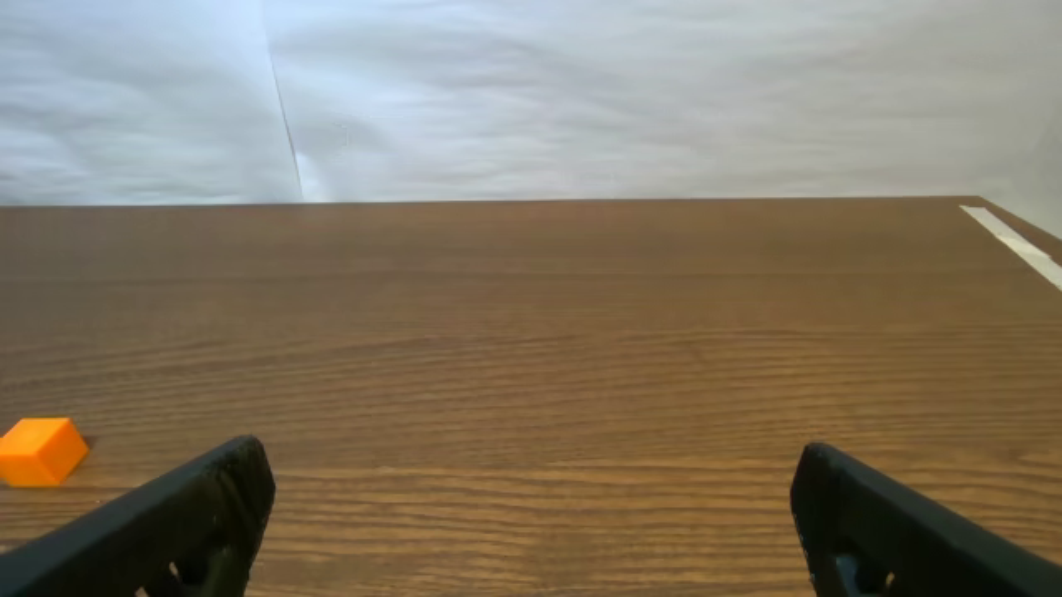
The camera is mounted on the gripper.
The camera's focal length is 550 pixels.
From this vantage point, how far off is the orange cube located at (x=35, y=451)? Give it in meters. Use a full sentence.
The depth at the orange cube located at (x=35, y=451) is 0.288 m.
